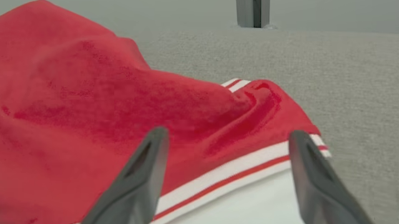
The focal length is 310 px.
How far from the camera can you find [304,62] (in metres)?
0.276

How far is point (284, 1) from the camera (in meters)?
0.622

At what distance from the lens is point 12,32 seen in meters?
0.299

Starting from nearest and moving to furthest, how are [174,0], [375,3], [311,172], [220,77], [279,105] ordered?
[311,172] → [279,105] → [220,77] → [375,3] → [174,0]

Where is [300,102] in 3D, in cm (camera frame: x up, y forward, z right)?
(0.8, 22.6, 7.7)

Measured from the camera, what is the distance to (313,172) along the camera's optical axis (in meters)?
0.084

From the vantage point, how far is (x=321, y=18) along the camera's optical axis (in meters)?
0.616

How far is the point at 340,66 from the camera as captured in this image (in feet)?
0.865

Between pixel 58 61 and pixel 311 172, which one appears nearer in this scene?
pixel 311 172

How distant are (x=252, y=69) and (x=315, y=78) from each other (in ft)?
0.183

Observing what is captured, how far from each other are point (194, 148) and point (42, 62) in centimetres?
13.1

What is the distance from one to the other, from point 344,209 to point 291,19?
629 mm

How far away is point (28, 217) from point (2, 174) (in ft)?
0.140

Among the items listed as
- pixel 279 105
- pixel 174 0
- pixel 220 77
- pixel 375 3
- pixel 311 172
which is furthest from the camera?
pixel 174 0

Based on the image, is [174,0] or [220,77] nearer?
[220,77]

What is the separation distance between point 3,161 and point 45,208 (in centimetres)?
5.6

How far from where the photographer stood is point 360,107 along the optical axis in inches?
8.33

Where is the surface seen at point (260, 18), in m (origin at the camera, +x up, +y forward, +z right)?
(0.207, 0.670, 0.134)

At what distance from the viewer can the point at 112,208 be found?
7.7 cm

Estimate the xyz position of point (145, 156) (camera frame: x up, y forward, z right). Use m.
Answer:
(-0.014, 0.095, -0.016)

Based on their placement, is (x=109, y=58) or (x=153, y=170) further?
(x=109, y=58)

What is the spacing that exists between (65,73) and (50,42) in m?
0.101

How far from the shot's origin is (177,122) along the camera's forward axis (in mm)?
192
